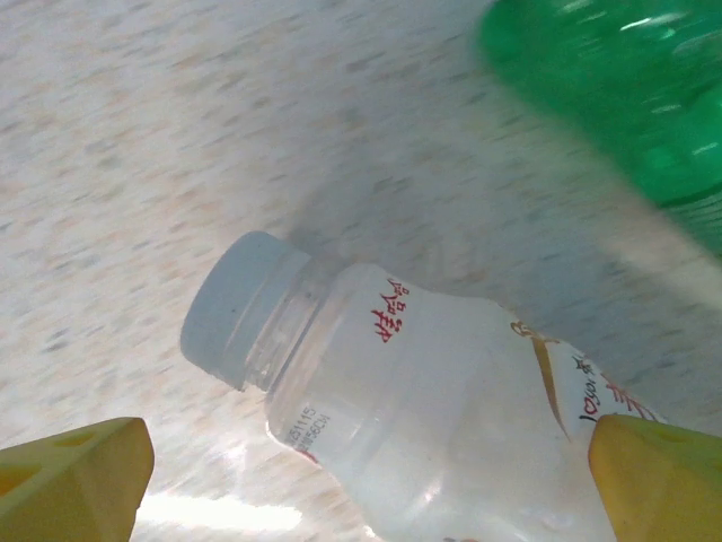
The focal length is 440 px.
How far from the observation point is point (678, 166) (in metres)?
0.138

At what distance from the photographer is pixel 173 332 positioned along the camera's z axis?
157mm

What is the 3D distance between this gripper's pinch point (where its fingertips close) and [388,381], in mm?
13

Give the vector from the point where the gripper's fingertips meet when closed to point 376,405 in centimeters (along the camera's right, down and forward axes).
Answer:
(0.2, -0.6, 0.5)

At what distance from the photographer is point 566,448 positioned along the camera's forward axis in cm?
9.2

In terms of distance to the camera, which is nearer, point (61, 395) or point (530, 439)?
point (530, 439)

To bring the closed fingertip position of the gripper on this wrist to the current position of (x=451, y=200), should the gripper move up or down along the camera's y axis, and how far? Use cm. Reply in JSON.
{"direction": "up", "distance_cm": 6.0}

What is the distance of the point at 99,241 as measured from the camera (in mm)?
154

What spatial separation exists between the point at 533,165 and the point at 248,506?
158mm

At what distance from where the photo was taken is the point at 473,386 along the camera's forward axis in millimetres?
99

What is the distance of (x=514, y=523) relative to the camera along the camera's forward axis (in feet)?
0.296

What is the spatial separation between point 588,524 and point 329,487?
9.7cm

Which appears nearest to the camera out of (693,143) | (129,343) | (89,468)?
(89,468)

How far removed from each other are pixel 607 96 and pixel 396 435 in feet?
0.399

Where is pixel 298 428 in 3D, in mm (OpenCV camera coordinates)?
(-15, 35, 101)

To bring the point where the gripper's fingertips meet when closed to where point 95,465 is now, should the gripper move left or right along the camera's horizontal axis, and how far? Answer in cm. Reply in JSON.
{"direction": "left", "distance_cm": 4.8}

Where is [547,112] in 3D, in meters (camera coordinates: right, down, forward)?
(0.061, -0.054, 0.144)

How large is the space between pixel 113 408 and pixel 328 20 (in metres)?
0.156

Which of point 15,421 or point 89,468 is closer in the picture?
point 89,468

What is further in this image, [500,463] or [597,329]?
[597,329]

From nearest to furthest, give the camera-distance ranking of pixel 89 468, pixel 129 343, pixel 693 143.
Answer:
pixel 89 468
pixel 693 143
pixel 129 343

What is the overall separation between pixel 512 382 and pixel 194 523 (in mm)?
136

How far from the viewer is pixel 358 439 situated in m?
0.098

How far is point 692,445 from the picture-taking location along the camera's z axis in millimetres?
74

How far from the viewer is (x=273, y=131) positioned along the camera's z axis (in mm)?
148

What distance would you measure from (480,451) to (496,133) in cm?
10.1

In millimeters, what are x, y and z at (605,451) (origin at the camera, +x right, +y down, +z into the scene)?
(49, 36, 88)
